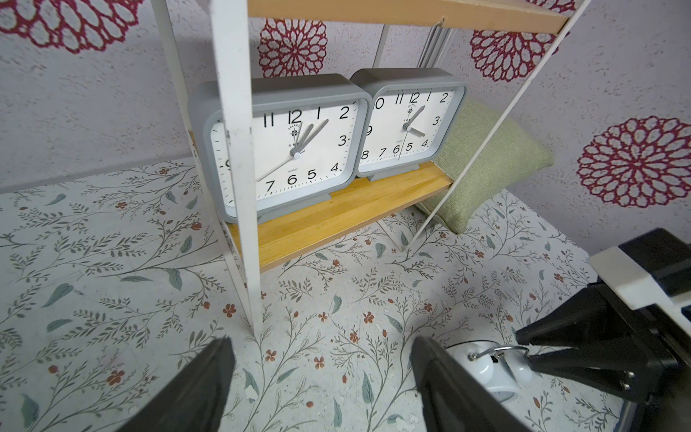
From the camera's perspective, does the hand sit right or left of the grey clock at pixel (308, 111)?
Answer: right
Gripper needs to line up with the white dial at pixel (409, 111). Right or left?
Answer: right
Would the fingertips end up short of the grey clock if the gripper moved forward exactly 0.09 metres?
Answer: yes
